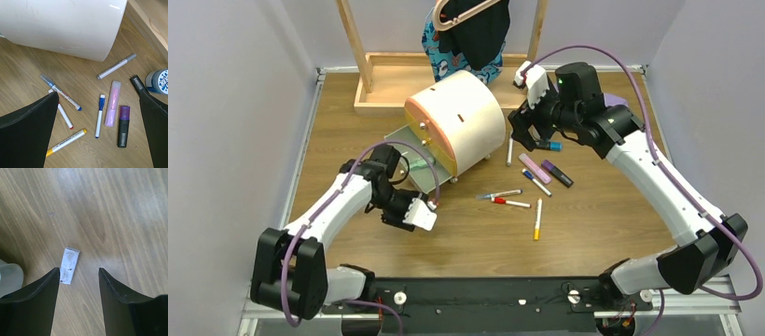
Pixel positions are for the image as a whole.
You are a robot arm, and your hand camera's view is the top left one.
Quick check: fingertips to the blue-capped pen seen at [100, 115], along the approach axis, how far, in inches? It's 3.7 inches.
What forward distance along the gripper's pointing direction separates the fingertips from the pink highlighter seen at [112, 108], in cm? About 10.6 centimeters, forward only.
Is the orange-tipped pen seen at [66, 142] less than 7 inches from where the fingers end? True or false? false
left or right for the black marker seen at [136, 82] I'm going with right.
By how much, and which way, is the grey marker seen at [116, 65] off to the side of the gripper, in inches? 1.6 inches right to line up with the grey marker seen at [116, 65].
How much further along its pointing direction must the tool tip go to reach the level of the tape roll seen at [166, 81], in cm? 13.9 centimeters forward.
